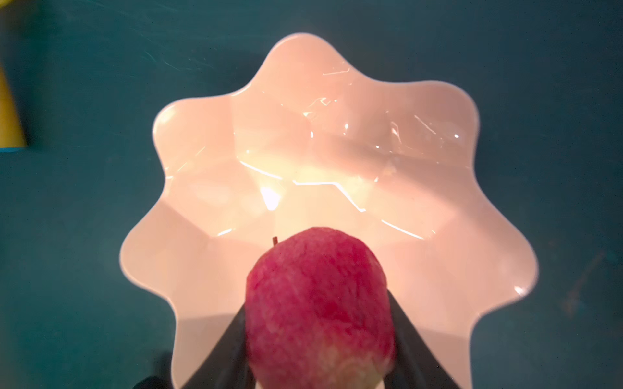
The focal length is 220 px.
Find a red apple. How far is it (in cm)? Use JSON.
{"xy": [321, 342], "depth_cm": 5.7}
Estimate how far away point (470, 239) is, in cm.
14.2
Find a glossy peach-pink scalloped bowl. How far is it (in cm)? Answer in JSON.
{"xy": [347, 151], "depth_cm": 17.0}
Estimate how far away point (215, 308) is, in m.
0.179
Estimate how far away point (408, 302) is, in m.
0.171
